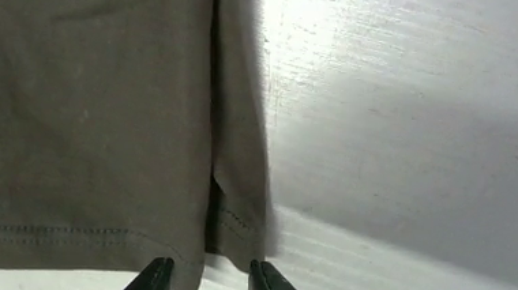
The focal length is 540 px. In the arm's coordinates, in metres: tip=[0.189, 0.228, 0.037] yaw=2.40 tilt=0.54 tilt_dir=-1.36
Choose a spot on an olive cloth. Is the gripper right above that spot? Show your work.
Olive cloth: at (41, 49)
Going straight down, the gripper lands at: (248, 203)
Offset right in the image ≈ -0.073 m
Offset up in the image ≈ 0.041 m
Image right, in the arm's axes = (cos(yaw), sin(yaw)) = (cos(2.40), sin(2.40)) = (-0.737, 0.675)
Image up, in the arm's axes = (-sin(yaw), cos(yaw)) = (-0.675, -0.737)
Move = offset right × image right + offset up × image up = -0.073 × (-0.737, 0.675) + 0.041 × (-0.675, -0.737) = (0.026, -0.079) m
Target = tip + move = (0.189, 0.228) + (0.026, -0.079) = (0.215, 0.149) m
Length of the move = √(0.026² + (-0.079)²) = 0.083 m
Lined up (within 0.02 m)? 0.083 ≥ 0.02, so no
